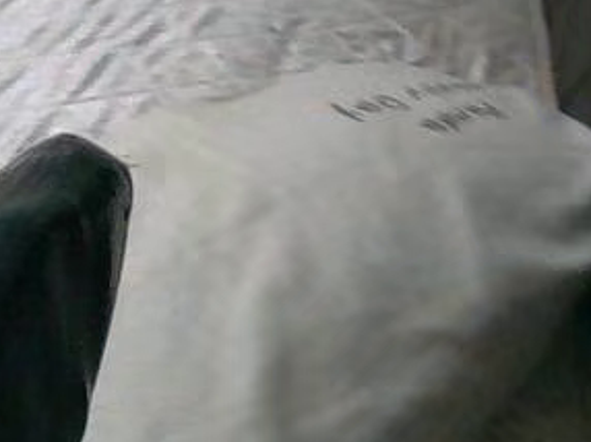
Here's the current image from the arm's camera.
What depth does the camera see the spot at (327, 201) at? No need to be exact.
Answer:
0.49 m
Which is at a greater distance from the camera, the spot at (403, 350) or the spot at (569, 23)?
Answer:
the spot at (569, 23)
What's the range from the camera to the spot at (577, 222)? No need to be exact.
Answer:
0.58 m
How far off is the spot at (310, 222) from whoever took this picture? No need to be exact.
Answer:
0.48 m
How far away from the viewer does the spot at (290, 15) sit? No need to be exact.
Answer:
1.08 m
